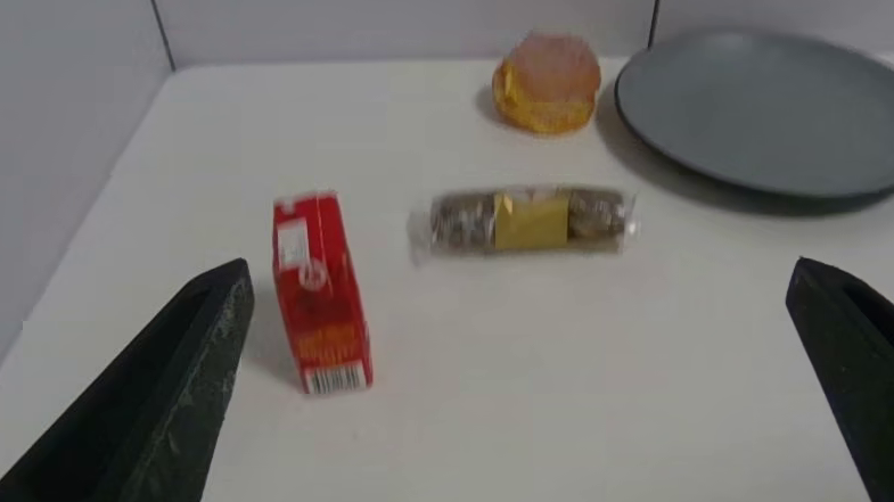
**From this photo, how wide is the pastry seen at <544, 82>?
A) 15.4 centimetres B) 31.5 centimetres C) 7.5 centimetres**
C

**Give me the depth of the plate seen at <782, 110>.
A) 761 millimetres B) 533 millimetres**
B

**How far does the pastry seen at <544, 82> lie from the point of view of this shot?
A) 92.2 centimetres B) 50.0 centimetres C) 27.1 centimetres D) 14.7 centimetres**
B

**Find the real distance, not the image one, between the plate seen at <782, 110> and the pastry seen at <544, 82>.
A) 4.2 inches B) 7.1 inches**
B

